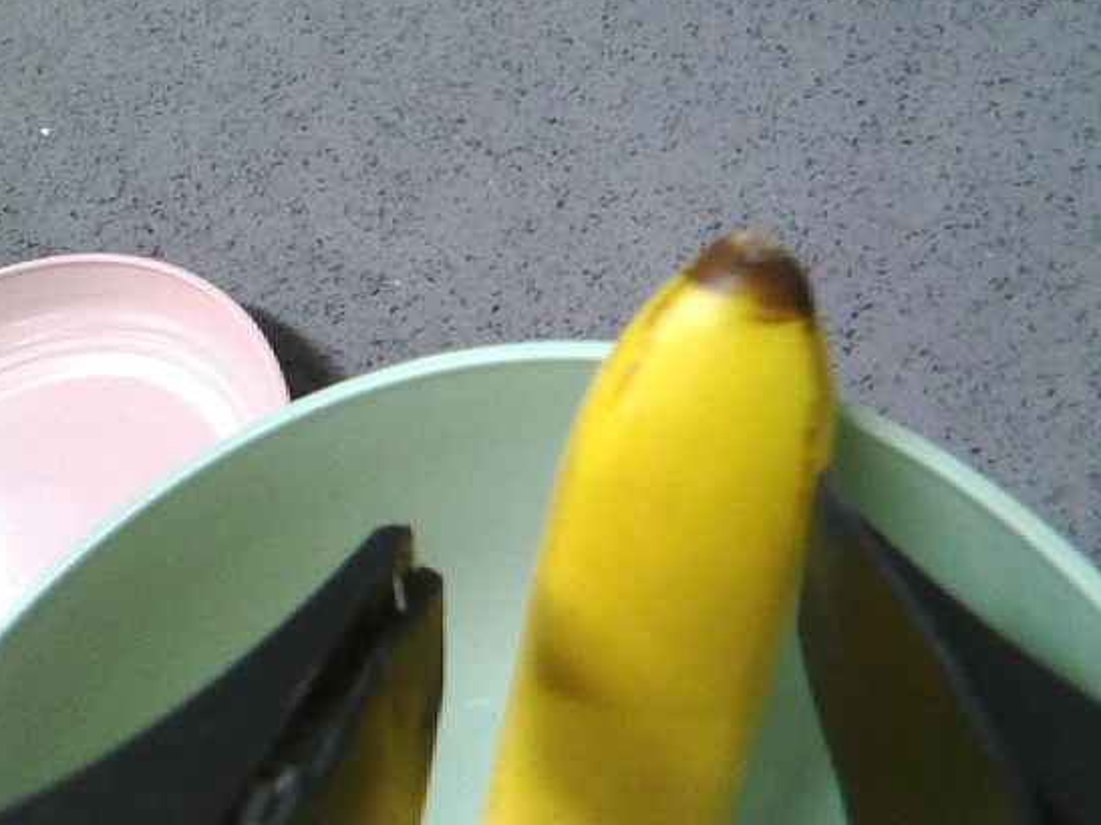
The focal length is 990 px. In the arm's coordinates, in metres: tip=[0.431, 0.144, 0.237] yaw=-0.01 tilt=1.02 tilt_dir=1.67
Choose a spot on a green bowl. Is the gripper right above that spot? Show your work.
Green bowl: pixel (443, 443)
Where the gripper would land: (652, 657)
Offset right in the image ≈ -0.038 m
Offset up in the image ≈ 0.047 m
Image right, in the arm's axes = (cos(yaw), sin(yaw)) = (cos(-0.01), sin(-0.01)) = (1.000, -0.010)
Image up, in the arm's axes = (-sin(yaw), cos(yaw)) = (0.010, 1.000)
Move = offset right × image right + offset up × image up = -0.038 × (1.000, -0.010) + 0.047 × (0.010, 1.000) = (-0.038, 0.047) m
Target = tip + move = (0.431, 0.144) + (-0.038, 0.047) = (0.393, 0.191) m
Length of the move = √((-0.038)² + 0.047²) = 0.060 m
Lined up (within 0.02 m)? 0.060 ≥ 0.02, so no
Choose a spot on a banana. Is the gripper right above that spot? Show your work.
Banana: pixel (697, 451)
Where the gripper would land: (652, 657)
Offset right in the image ≈ 0.010 m
Offset up in the image ≈ 0.020 m
Image right, in the arm's axes = (cos(yaw), sin(yaw)) = (cos(-0.01), sin(-0.01)) = (1.000, -0.010)
Image up, in the arm's axes = (-sin(yaw), cos(yaw)) = (0.010, 1.000)
Move = offset right × image right + offset up × image up = 0.010 × (1.000, -0.010) + 0.020 × (0.010, 1.000) = (0.010, 0.020) m
Target = tip + move = (0.431, 0.144) + (0.010, 0.020) = (0.441, 0.164) m
Length of the move = √(0.010² + 0.020²) = 0.022 m
Lined up (within 0.02 m)? 0.022 ≥ 0.02, so no
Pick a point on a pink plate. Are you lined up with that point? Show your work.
Pink plate: pixel (107, 367)
Where the gripper would land: (652, 657)
Offset right in the image ≈ -0.178 m
Offset up in the image ≈ 0.133 m
Image right, in the arm's axes = (cos(yaw), sin(yaw)) = (cos(-0.01), sin(-0.01)) = (1.000, -0.010)
Image up, in the arm's axes = (-sin(yaw), cos(yaw)) = (0.010, 1.000)
Move = offset right × image right + offset up × image up = -0.178 × (1.000, -0.010) + 0.133 × (0.010, 1.000) = (-0.177, 0.135) m
Target = tip + move = (0.431, 0.144) + (-0.177, 0.135) = (0.254, 0.279) m
Length of the move = √((-0.177)² + 0.135²) = 0.223 m
Lined up (within 0.02 m)? 0.223 ≥ 0.02, so no
